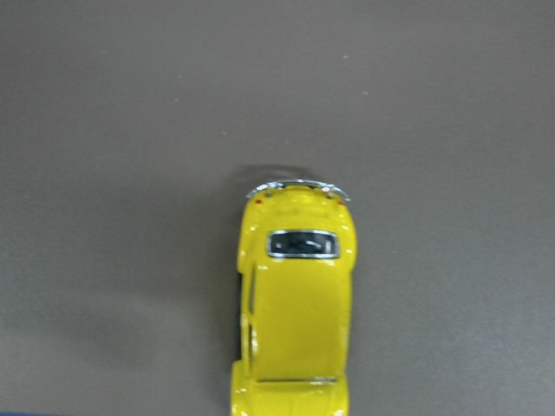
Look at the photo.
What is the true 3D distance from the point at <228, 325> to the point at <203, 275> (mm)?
25 millimeters
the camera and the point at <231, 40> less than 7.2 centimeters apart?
nope
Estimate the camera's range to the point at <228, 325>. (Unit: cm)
17.5 centimeters
